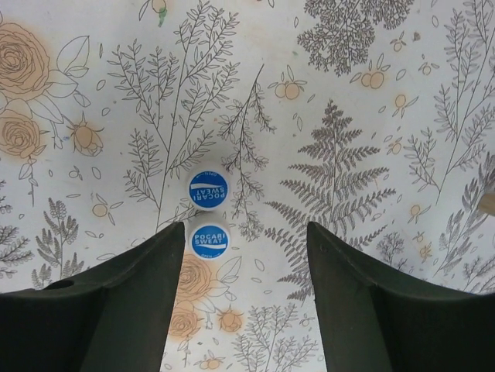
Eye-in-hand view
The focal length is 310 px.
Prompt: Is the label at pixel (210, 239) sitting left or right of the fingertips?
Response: Left!

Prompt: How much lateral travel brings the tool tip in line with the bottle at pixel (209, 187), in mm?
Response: 23 mm to the left, approximately.

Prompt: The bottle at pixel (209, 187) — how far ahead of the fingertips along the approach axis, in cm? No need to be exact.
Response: 4 cm or so.

